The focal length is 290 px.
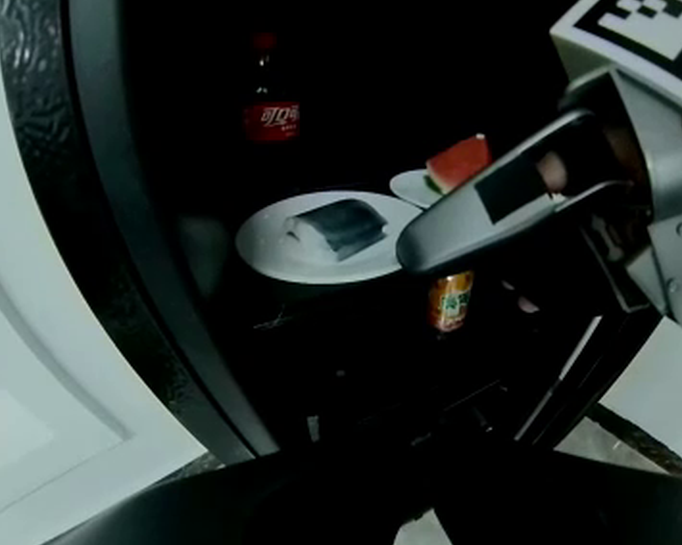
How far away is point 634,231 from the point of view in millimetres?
90

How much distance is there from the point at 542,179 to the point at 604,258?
64mm

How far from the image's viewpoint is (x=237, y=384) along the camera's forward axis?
0.108 metres

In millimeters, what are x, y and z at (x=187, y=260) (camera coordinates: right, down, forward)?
(-45, -4, 83)

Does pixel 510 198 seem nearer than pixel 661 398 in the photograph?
Yes

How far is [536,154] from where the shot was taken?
91mm

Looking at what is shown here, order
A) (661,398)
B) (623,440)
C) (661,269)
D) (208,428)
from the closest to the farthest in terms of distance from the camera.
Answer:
(661,269) < (208,428) < (661,398) < (623,440)

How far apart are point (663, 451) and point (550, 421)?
2.086 ft

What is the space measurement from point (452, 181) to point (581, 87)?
0.203m

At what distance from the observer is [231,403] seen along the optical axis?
112 millimetres

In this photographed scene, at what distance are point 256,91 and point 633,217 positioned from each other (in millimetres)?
258

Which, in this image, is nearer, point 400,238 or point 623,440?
point 400,238

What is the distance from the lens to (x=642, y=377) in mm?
451

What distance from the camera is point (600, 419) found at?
56.5 cm

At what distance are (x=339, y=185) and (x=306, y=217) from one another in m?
0.159

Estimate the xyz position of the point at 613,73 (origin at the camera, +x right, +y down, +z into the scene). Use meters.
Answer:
(0.085, -0.070, 0.059)

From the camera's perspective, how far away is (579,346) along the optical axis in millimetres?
269

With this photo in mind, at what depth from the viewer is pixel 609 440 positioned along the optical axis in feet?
1.722

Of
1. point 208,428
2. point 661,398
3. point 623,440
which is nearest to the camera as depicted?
point 208,428

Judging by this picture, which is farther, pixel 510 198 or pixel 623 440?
pixel 623 440

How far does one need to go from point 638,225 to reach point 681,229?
0.023 m

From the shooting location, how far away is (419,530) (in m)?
0.473

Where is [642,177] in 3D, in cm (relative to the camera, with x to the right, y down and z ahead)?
(10.8, -3.9, 6.9)
